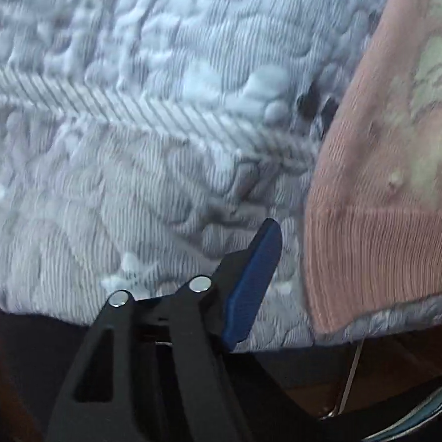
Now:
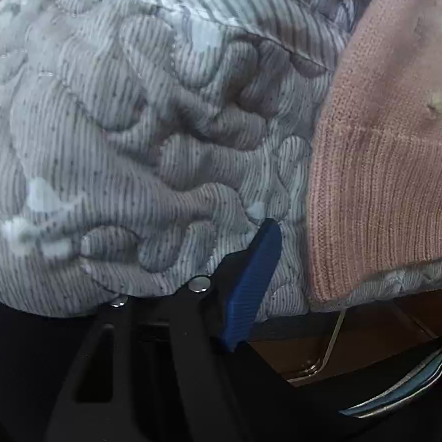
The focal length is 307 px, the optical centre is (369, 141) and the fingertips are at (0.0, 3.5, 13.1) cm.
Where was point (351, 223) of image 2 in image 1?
[338, 276]
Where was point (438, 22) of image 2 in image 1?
[390, 120]
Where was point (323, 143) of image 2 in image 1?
[310, 222]
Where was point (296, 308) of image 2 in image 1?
[304, 341]
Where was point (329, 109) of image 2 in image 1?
[311, 198]
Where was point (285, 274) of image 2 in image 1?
[298, 319]
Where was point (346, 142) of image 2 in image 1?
[327, 220]
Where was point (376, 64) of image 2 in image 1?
[342, 162]
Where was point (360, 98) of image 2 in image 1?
[333, 188]
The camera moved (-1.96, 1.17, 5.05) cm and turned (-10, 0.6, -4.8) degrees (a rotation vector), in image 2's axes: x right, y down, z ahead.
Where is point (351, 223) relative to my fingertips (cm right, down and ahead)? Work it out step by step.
In image 1: (338, 276)
Lens distortion: too large to triangulate
Depth ~ 13.7 cm
Right of the camera = (x - centre x) * depth / focal length = (351 - 369) * 13.7 / 307 = -0.8 cm
Down from the camera = (y - centre y) * depth / focal length = (223 - 141) * 13.7 / 307 = 3.7 cm
Offset = (right, down, depth) - fingertips = (-0.8, 3.7, 13.7) - (0.0, 3.5, 13.1) = (-0.8, 0.2, 0.6) cm
Would the fingertips close on that exact spot? maybe
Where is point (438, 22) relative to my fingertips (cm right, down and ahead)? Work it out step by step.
In image 1: (390, 120)
Lens distortion: too large to triangulate
Depth ~ 14.0 cm
Right of the camera ~ 3.4 cm
Down from the camera ~ -5.9 cm
Offset = (right, down, depth) - fingertips = (3.4, -5.9, 14.0) - (0.0, 3.5, 13.1) = (3.4, -9.4, 0.9) cm
Would the fingertips close on that exact spot? no
